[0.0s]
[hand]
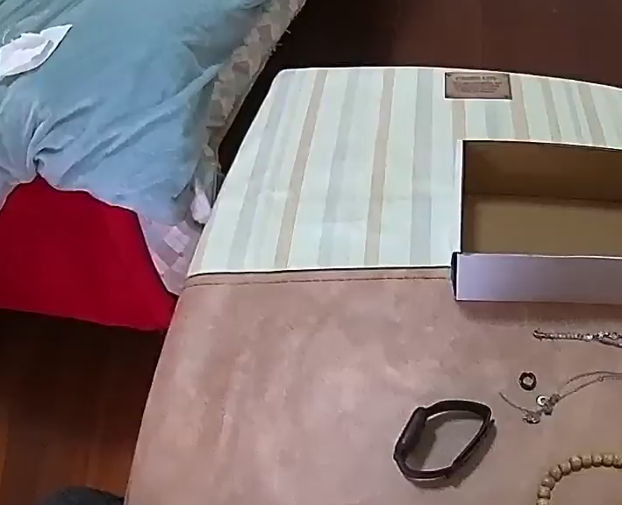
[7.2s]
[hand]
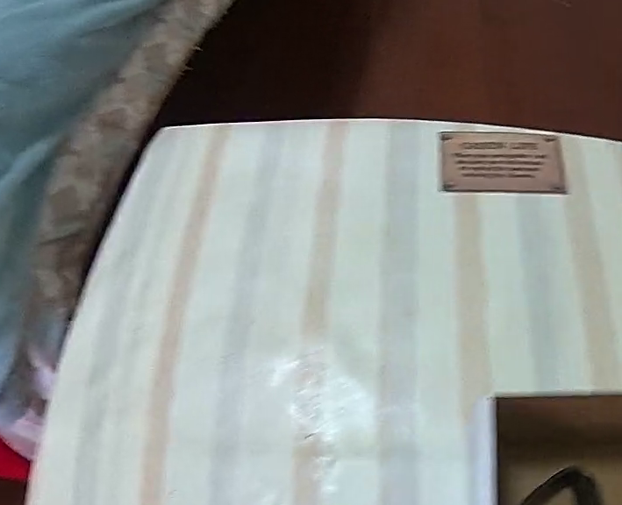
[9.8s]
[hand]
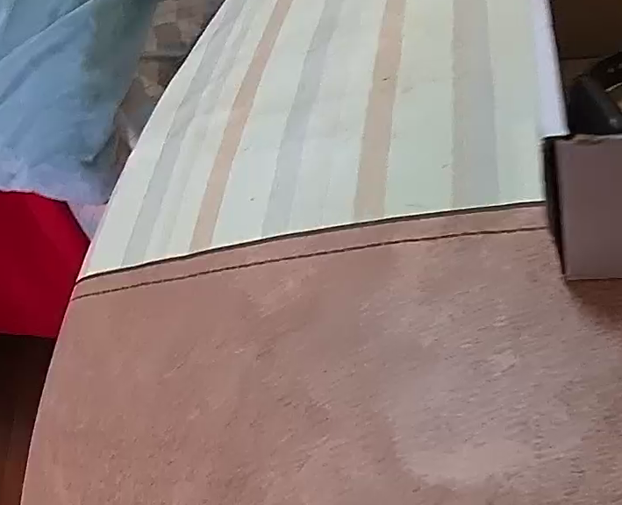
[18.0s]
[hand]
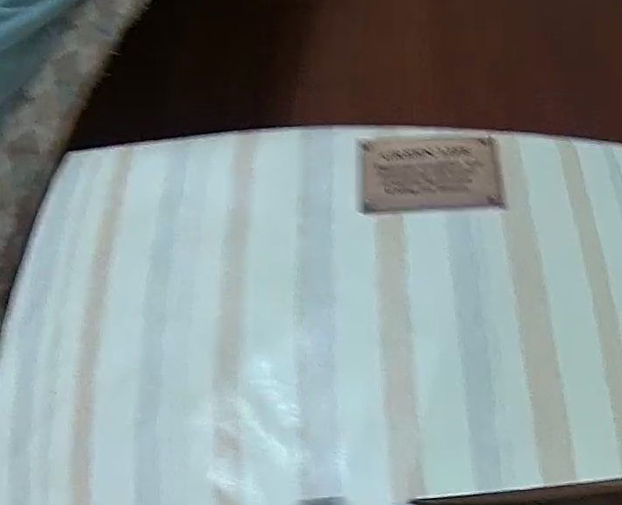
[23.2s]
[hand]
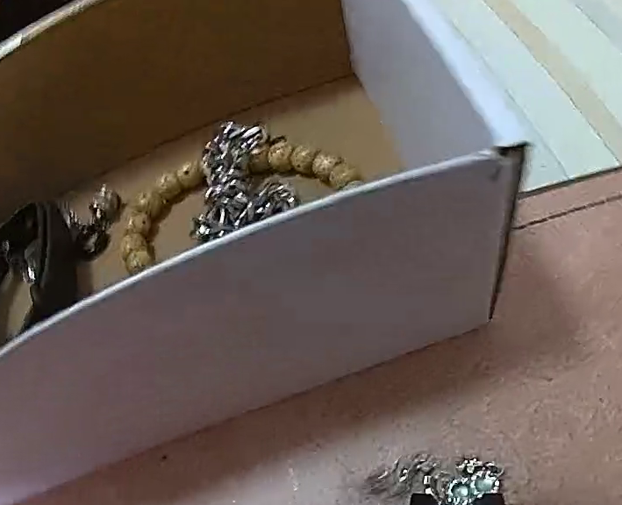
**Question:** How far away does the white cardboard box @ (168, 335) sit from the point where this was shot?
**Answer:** I'd estimate 9.6 centimetres.

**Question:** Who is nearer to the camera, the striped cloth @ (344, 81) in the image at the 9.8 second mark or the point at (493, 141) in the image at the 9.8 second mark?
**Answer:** The point at (493, 141) in the image at the 9.8 second mark.

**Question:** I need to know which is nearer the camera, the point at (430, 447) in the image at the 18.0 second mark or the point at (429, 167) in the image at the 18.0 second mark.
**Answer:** Looks like the point at (430, 447) in the image at the 18.0 second mark.

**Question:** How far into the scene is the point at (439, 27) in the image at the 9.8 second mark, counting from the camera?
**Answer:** About 25.8 centimetres from the camera.

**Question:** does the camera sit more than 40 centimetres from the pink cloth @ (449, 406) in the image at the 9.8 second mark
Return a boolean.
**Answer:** false

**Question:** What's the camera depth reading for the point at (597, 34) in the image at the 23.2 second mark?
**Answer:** 19.5 centimetres, roughly.

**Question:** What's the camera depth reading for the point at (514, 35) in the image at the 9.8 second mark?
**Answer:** Roughly 23.4 centimetres.

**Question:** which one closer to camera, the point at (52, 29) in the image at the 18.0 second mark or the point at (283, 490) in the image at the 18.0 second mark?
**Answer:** The closer one is the point at (283, 490) in the image at the 18.0 second mark.

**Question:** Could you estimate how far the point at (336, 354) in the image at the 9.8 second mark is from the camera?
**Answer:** Roughly 18.3 centimetres from the viewpoint.

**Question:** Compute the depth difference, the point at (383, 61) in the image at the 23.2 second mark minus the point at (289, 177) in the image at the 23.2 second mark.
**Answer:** That's about -3.3 centimetres.

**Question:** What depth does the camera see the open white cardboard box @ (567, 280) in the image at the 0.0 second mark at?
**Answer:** Close to 36.9 centimetres.

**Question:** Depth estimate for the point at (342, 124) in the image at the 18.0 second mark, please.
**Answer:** It's roughly 89.9 centimetres from the lens.

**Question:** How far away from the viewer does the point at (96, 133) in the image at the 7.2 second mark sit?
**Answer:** It's about 42.7 centimetres away.

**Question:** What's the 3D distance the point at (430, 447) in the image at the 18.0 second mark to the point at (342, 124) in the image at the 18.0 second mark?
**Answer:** approx 75.1 centimetres

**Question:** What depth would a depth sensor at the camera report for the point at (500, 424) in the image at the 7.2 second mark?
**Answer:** That's 18.2 centimetres.

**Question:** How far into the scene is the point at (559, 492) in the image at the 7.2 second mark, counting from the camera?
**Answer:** About 19.3 centimetres from the camera.

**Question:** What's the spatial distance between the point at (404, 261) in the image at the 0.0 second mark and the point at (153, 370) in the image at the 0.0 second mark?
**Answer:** ~68.0 centimetres

